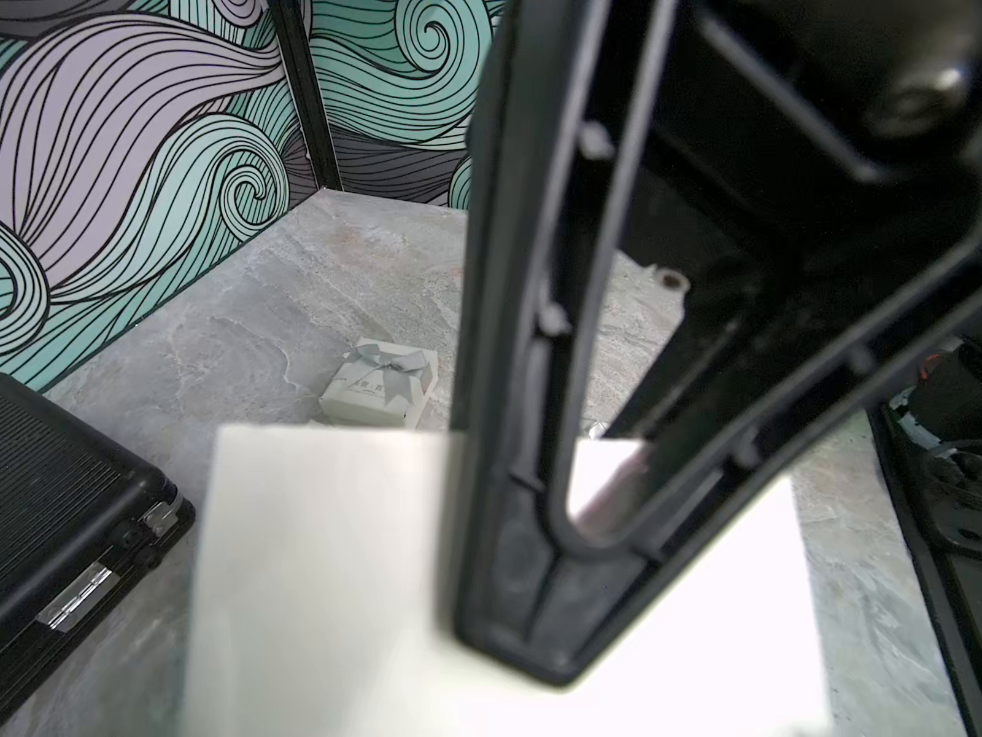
Would a 8.5 inches advance of the TCP along its approach vector fall short of the black case at (36,518)? Reply YES or NO.
NO

How deep is the grey ribbon bow relative to the fingertips, in the gripper's pointing direction? (in inches)
10.1

Identify whether the grey ribbon bow is left or right of the gripper in the image.
left

